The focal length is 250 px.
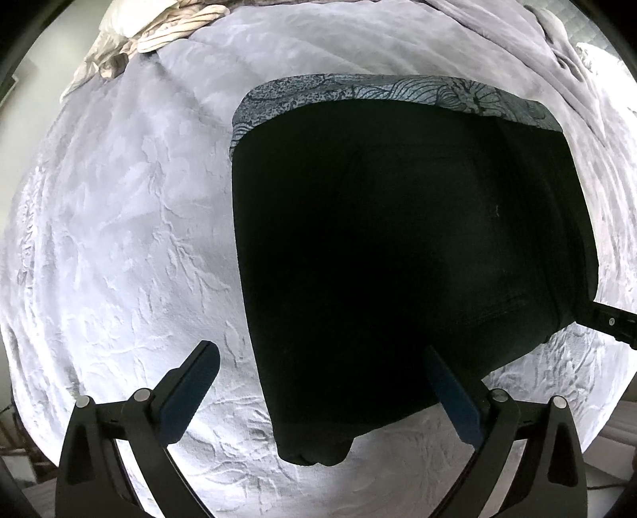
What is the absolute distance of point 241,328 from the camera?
0.521 ft

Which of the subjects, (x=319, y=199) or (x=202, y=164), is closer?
(x=319, y=199)

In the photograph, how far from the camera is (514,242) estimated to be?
0.115m

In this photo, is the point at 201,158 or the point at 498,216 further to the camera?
the point at 201,158

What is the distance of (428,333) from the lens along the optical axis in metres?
0.111

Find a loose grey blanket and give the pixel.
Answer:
(537, 40)

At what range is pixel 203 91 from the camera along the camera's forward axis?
0.196 m

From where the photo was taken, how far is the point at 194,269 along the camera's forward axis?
16.7 cm

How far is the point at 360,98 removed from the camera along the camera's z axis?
12.2 centimetres

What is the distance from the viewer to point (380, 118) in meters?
0.121

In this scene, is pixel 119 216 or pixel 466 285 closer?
pixel 466 285

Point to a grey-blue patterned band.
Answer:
(378,90)

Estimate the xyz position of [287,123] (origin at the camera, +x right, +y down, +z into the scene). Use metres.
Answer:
(-0.019, -0.085, 0.124)

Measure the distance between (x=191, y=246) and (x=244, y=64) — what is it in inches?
8.73

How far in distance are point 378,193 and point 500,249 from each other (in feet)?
0.261

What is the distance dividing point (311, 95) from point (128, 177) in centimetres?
20.4

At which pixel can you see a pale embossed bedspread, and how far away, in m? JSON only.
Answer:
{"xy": [119, 238], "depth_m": 0.175}

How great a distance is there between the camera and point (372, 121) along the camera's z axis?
0.397ft

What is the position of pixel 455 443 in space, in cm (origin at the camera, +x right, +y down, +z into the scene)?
(10.3, 13.2, 13.2)

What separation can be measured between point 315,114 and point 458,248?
0.109 metres
